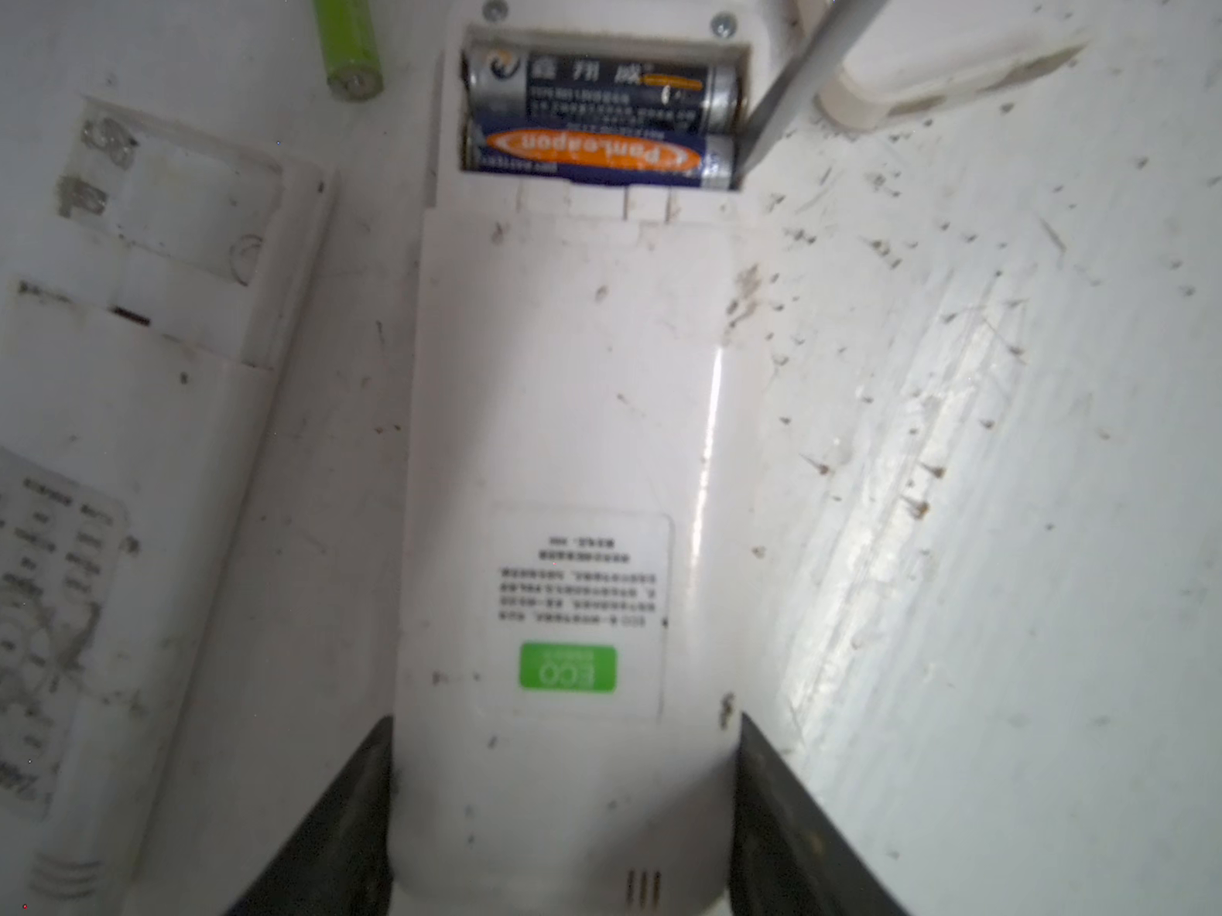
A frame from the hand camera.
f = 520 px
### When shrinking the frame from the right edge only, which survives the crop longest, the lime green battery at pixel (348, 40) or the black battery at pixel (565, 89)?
The lime green battery.

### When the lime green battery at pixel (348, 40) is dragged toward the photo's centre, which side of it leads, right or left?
Right.

